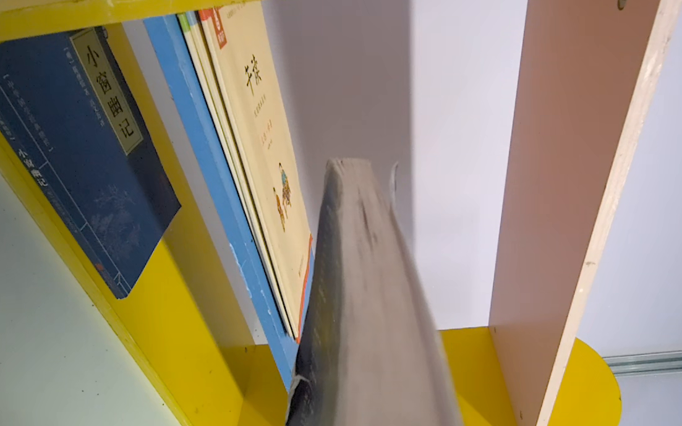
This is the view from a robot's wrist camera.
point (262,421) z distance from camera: 56.7 cm.
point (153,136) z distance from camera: 44.3 cm.
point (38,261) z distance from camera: 30.6 cm.
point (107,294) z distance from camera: 35.2 cm.
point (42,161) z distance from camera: 29.7 cm.
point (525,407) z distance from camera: 45.1 cm.
